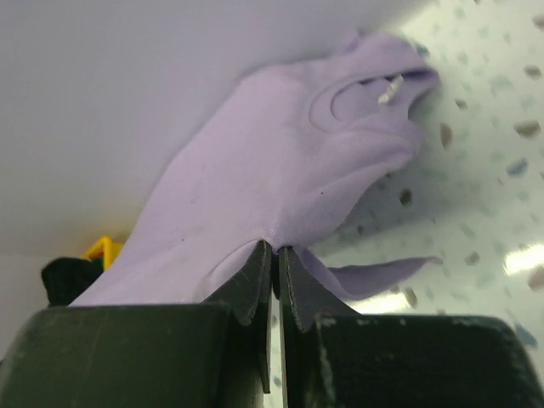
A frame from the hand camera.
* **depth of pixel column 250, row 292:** 3.5 in
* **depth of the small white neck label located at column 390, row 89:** 14.6 in
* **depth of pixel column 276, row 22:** 16.7 in
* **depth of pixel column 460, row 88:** 14.1 in
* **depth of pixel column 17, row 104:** 17.3 in
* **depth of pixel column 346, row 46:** 18.1 in
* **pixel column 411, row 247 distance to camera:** 14.4 in
